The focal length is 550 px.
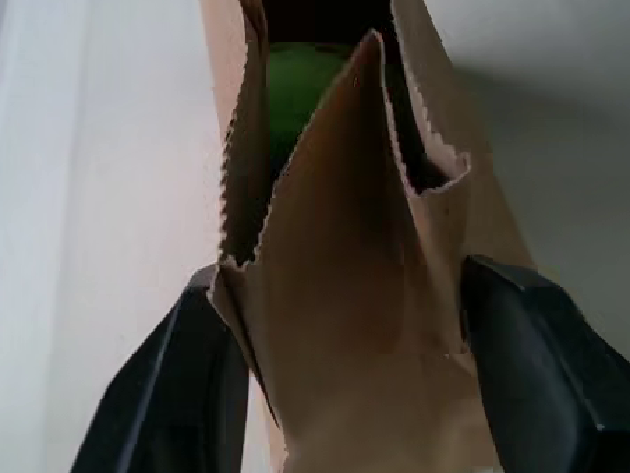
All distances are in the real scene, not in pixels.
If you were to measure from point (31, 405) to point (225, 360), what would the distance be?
0.560 feet

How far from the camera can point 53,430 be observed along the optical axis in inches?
7.80

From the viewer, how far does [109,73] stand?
29.1 cm

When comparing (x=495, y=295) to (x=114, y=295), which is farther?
(x=114, y=295)

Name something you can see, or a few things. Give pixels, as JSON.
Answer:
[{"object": "lime-green plush toy", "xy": [300, 95]}]

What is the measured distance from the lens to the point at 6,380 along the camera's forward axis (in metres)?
0.210

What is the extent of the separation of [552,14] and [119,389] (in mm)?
282

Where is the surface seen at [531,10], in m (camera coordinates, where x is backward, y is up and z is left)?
(-0.276, 0.114, -0.109)

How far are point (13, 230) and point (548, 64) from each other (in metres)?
0.258

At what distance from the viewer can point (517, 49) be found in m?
0.263

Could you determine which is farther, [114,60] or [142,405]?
[114,60]

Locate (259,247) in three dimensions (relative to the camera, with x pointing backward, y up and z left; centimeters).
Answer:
(-7.5, -0.2, 0.8)

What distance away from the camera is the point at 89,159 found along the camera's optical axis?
0.262 metres

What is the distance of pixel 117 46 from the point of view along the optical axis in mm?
302

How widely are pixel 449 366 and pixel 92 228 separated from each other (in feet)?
0.615

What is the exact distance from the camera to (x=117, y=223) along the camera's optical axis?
0.241m

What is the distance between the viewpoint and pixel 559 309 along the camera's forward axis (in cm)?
7.3

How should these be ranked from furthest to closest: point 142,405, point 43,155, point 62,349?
1. point 43,155
2. point 62,349
3. point 142,405
